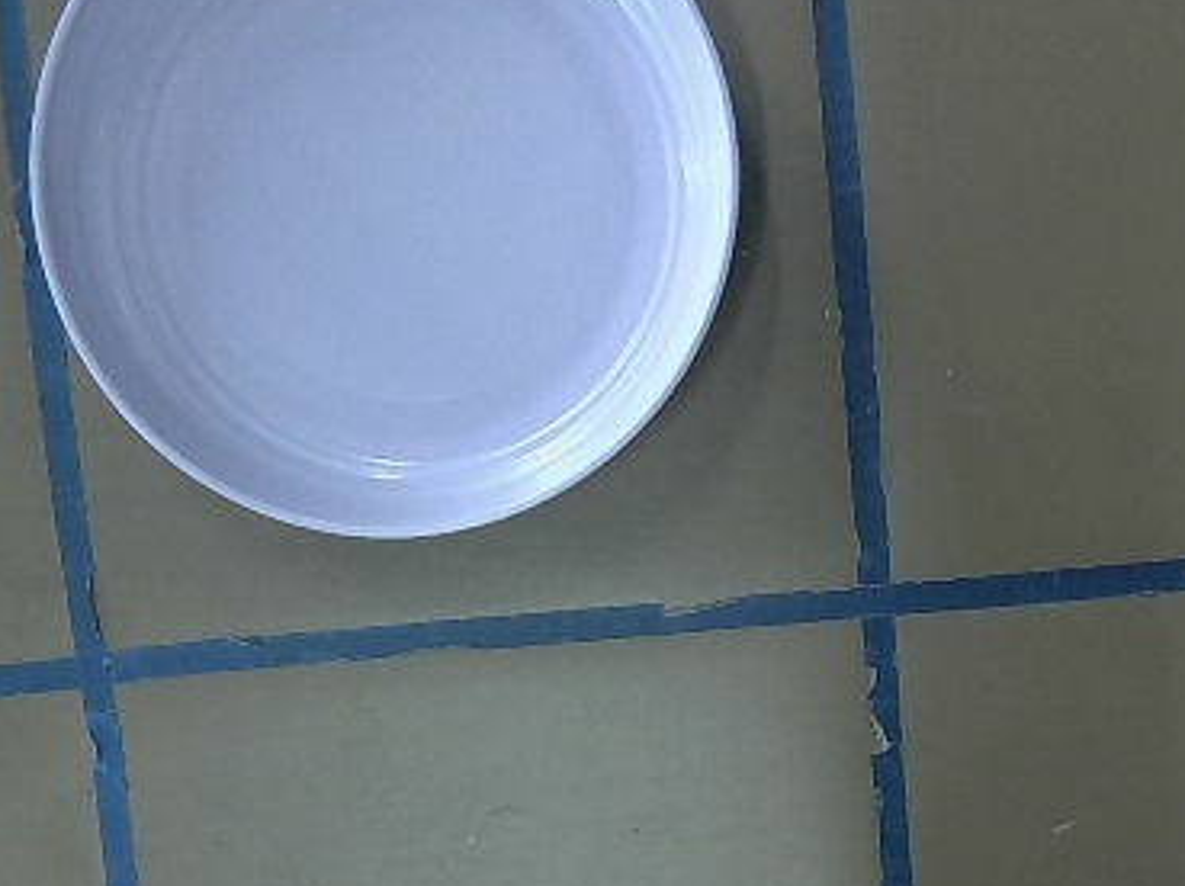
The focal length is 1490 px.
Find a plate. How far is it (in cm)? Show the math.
Location: (386, 152)
Endpoints: (33, 207), (737, 207)
Span in the image = 737 - 33 = 704 px
Physical span ≈ 20.1 cm
Distance = focal length · physical span / span in the image = 1490 · 20.1 / 704 = 42.5 cm
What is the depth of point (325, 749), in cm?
46.2
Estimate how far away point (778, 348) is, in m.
0.445
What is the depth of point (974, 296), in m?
0.442
